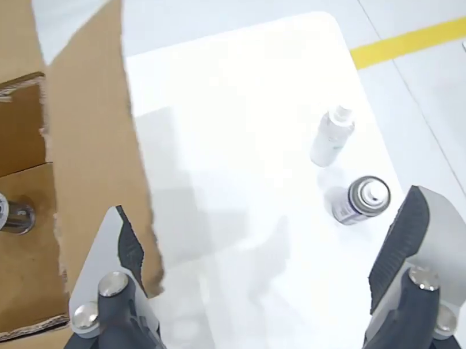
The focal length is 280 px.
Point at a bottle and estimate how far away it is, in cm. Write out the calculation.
Pixel: (333, 135)
Edge pixels: (317, 129), (345, 143)
Apparent span = sqrt((345 - 317)^2 + (143 - 129)^2) = 31 px
Physical span ≈ 3.7 cm
Depth = focal length * physical span / apparent span = 280 * 3.7 / 31 = 33.4 cm
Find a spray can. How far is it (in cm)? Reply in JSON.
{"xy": [361, 199], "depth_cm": 28.8}
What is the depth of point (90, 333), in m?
0.073
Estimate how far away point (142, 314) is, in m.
0.075
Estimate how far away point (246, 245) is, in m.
0.369
